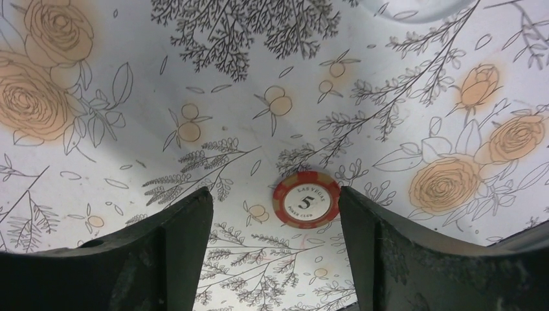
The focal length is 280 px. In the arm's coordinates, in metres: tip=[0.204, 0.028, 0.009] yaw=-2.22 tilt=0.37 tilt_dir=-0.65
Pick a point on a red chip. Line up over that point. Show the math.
Red chip: pixel (305, 197)
Spot straight below the gripper: (275, 186)
Error right in the image ≈ 0.016 m
Error up in the image ≈ -0.007 m
Image right, in the arm's axes = (cos(yaw), sin(yaw)) = (cos(-2.22), sin(-2.22)) = (-0.605, -0.797)
Image up, in the arm's axes = (-sin(yaw), cos(yaw)) = (0.797, -0.605)
Move = error right * image right + error up * image up = 0.016 * (-0.605, -0.797) + (-0.007) * (0.797, -0.605) = (-0.015, -0.009) m
New position = tip + move = (0.204, 0.028) + (-0.015, -0.009) = (0.189, 0.019) m
Distance to move = sqrt((-0.015)^2 + (-0.009)^2) = 0.017 m
Lined up to begin with (within 0.02 m)? 0.017 < 0.02, so yes
